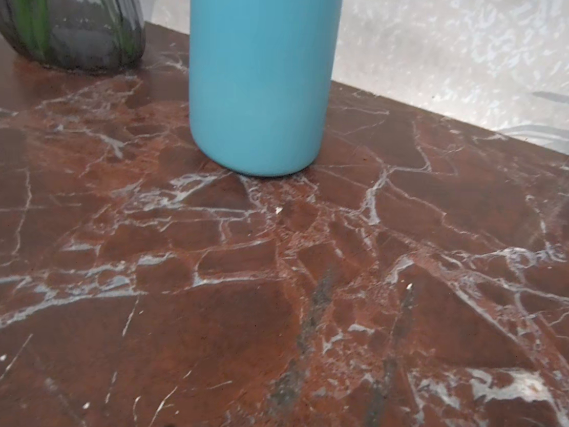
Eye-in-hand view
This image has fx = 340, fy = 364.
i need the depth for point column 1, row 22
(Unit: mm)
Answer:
roughly 328 mm
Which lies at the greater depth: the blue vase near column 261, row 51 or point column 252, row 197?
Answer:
point column 252, row 197
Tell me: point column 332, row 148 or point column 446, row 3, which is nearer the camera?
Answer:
point column 332, row 148
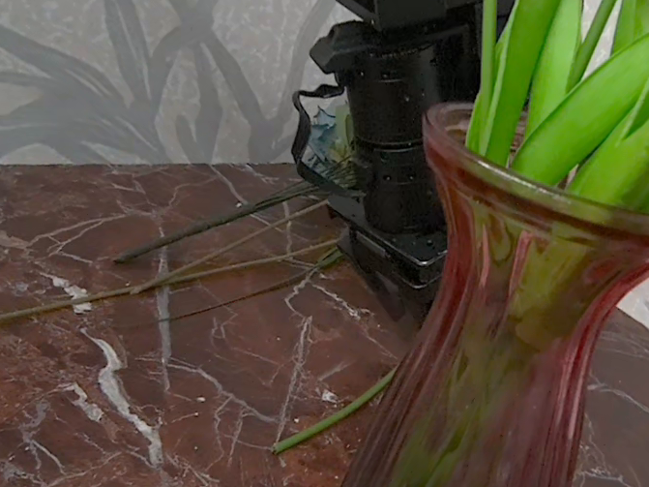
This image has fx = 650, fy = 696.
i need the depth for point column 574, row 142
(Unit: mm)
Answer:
roughly 187 mm
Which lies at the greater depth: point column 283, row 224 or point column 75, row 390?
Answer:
point column 283, row 224
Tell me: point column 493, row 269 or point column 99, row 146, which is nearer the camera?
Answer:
point column 493, row 269
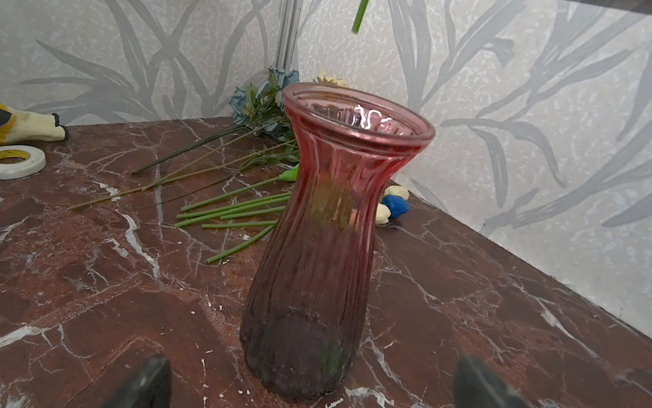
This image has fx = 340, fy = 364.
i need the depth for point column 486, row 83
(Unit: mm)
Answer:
roughly 586 mm
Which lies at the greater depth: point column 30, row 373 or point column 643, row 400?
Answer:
point column 643, row 400
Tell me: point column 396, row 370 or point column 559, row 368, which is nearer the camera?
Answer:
point column 396, row 370
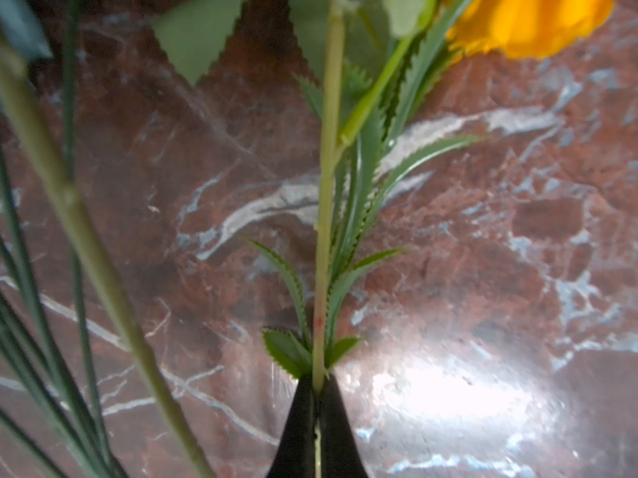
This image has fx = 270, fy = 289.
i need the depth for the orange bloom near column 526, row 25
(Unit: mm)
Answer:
roughly 63 mm
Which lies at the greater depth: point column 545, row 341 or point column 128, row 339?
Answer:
point column 128, row 339
